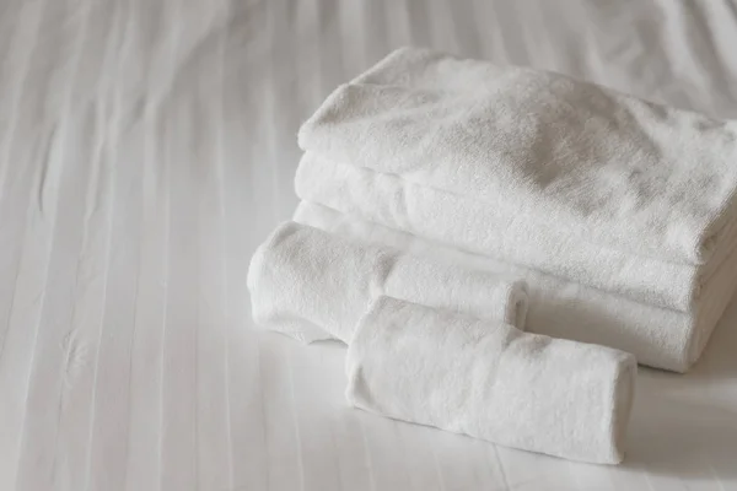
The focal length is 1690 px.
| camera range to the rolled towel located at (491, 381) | 1.19 m |
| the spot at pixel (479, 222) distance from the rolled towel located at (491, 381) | 0.16 m |
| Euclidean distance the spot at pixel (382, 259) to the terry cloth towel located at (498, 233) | 0.09 m |
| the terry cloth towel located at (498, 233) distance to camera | 1.30 m |
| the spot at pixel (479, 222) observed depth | 1.30 m |
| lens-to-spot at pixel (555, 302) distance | 1.28 m |
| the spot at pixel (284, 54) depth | 1.72 m |
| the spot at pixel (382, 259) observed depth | 1.29 m |
